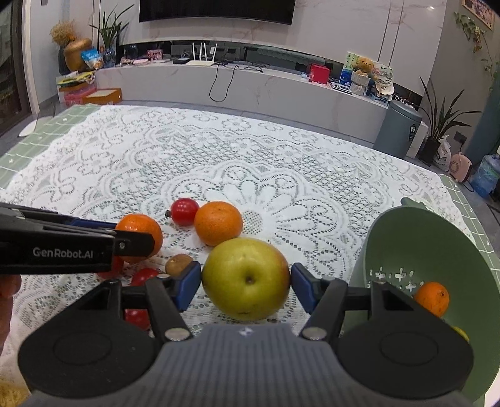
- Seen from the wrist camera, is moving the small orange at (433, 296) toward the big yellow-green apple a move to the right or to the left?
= left
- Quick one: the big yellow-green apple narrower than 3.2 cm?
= no
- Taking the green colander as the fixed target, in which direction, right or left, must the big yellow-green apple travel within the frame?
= right
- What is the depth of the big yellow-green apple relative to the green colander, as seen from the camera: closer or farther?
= closer
